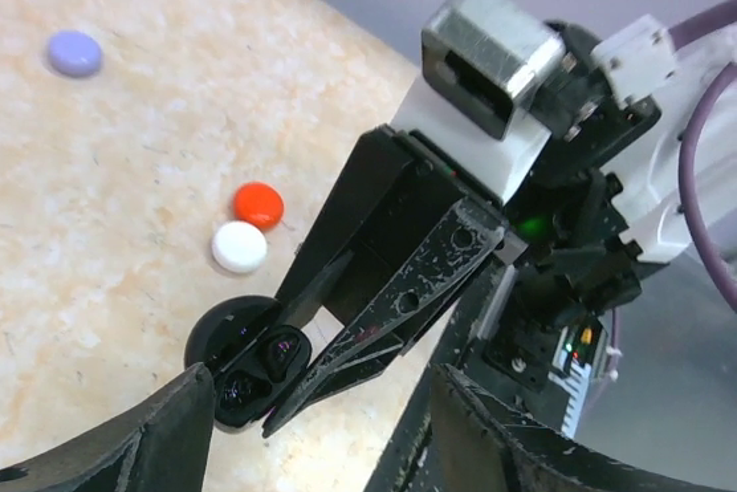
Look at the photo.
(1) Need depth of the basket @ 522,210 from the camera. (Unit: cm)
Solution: I can't spot any basket.
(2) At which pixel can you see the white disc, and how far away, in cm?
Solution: 240,247, 45.5cm
